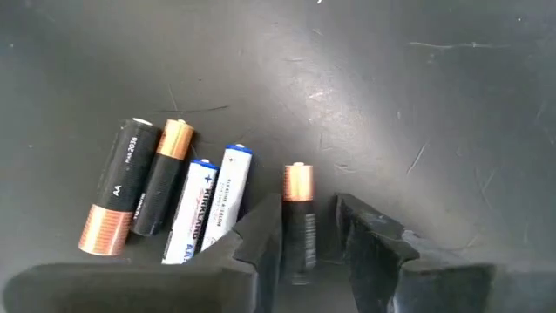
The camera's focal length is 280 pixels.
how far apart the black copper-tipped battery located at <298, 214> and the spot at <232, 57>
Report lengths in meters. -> 0.069m.
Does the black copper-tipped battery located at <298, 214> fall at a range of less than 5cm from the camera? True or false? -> False.
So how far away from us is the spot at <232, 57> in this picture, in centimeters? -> 11.8cm.
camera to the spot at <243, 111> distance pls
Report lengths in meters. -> 0.116m.
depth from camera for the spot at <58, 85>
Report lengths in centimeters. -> 11.5cm.
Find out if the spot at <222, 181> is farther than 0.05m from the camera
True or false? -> True.
